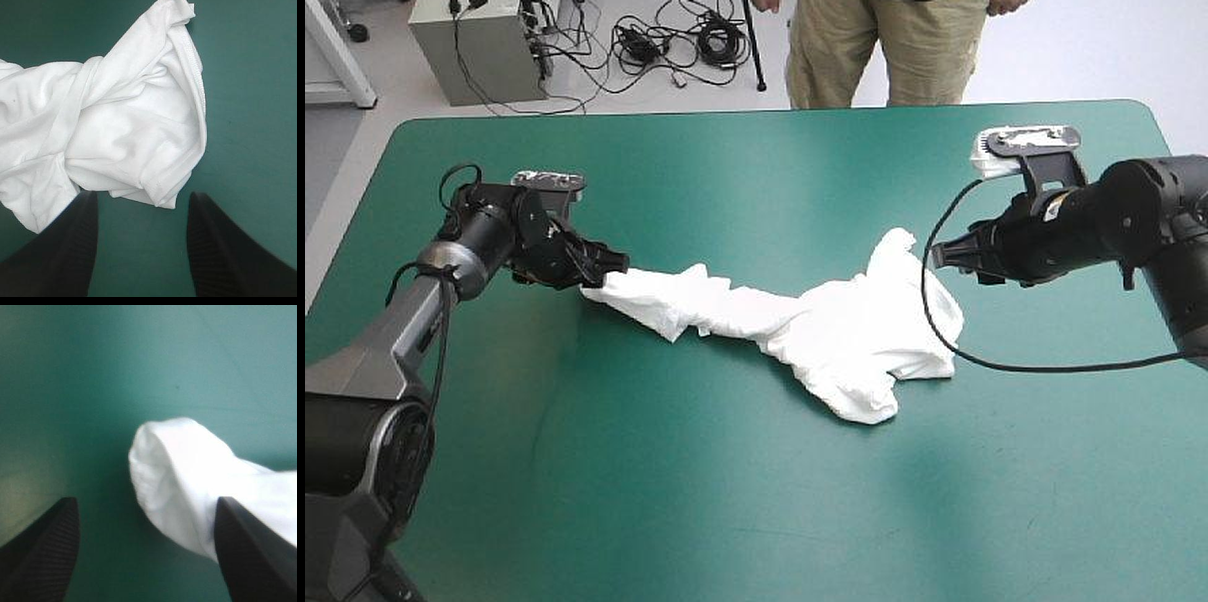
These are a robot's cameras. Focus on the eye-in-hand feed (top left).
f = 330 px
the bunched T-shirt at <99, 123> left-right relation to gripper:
left
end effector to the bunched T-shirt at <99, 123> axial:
8.6 in
